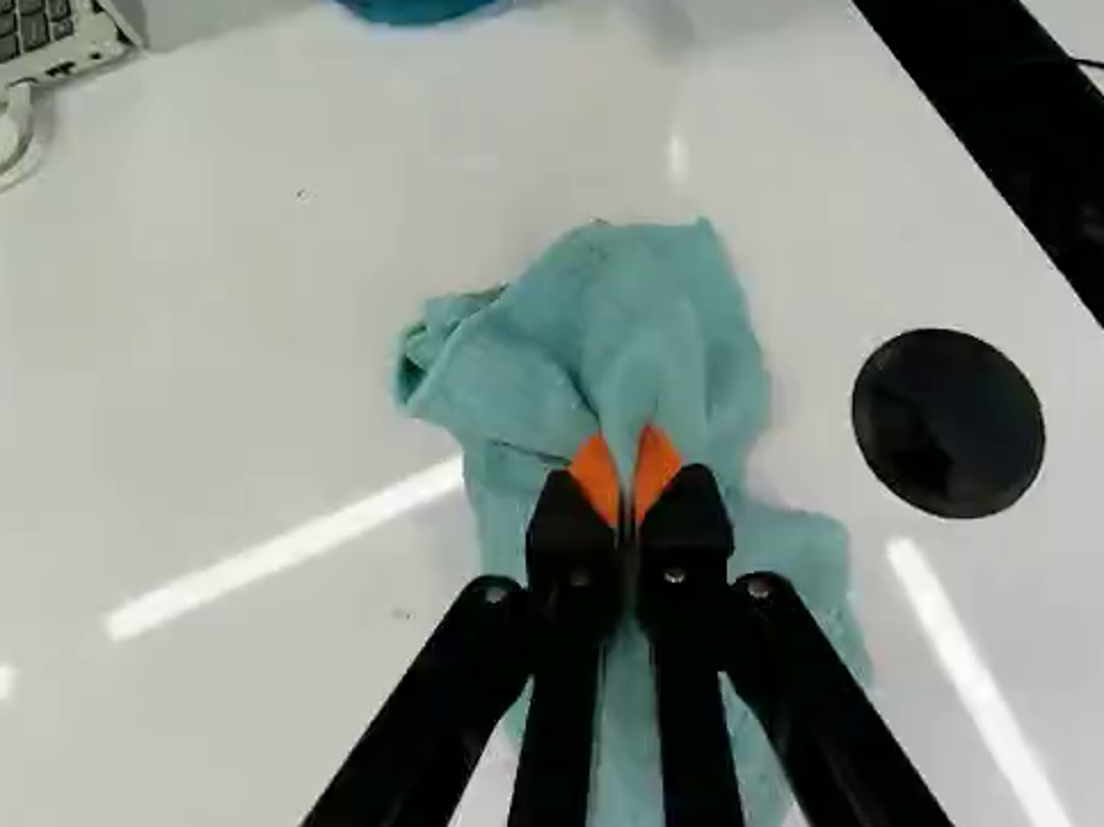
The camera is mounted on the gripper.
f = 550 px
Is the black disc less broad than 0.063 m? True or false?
false
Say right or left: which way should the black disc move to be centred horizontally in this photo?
left
